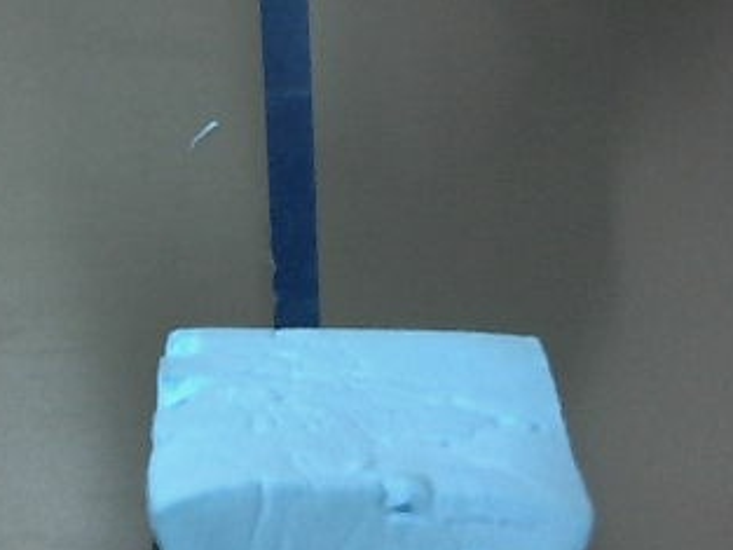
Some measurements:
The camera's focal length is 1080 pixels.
So how far away from us is point (94, 363) in this picture?
From where the picture was taken, point (94, 363) is about 0.233 meters away.
please estimate depth for point (223, 375)
By my estimate, point (223, 375) is 0.164 meters from the camera.
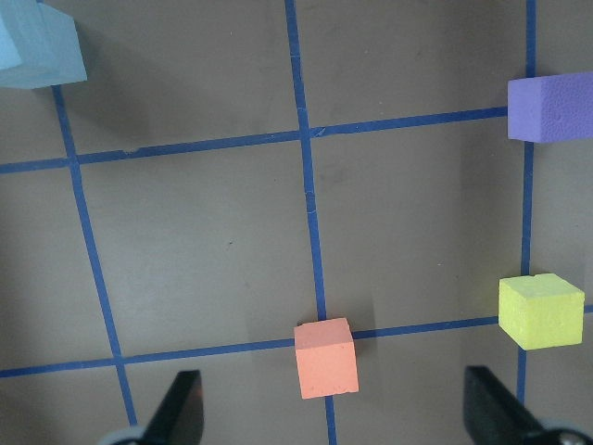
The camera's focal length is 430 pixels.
So how far away from us is point (230, 75) in this picture?
From where the picture was taken, point (230, 75) is about 0.431 meters away.
please estimate depth for point (478, 196)
By my estimate, point (478, 196) is 0.468 meters from the camera.
